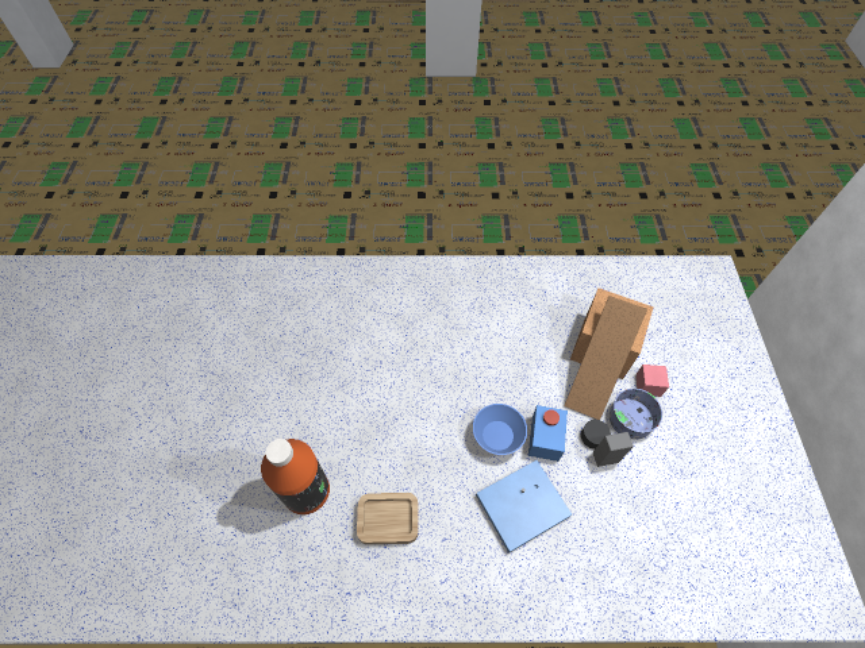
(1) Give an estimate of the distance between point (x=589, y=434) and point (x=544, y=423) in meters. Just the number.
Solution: 0.076
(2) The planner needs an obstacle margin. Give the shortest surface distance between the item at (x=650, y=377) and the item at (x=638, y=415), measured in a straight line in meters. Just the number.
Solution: 0.010
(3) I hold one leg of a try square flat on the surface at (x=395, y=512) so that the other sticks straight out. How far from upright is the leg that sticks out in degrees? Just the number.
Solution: 0
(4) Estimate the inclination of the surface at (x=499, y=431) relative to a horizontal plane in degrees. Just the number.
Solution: 0
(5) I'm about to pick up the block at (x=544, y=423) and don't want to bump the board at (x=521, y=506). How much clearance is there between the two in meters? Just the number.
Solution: 0.008
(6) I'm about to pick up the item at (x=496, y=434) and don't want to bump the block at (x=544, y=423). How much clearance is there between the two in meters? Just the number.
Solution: 0.008
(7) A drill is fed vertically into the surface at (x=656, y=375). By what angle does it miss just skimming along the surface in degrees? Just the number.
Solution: 90
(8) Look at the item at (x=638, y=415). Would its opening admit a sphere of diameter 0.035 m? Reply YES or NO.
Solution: YES
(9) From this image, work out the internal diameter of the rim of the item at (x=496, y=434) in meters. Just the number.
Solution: 0.077
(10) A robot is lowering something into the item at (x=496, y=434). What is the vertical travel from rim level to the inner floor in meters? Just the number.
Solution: 0.028
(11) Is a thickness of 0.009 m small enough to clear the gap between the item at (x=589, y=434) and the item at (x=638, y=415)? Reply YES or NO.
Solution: YES
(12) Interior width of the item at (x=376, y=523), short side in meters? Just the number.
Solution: 0.049
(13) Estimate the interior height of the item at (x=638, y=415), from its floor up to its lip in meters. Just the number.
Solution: 0.033
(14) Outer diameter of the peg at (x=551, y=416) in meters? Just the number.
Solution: 0.023
